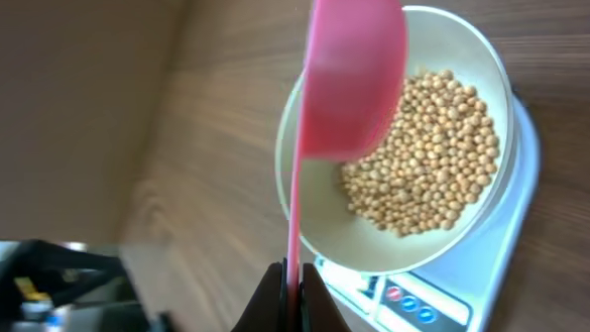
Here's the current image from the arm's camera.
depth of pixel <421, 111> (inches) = 9
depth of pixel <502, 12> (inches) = 10
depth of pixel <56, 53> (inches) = 28
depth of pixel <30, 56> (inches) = 27
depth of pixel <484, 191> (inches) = 8
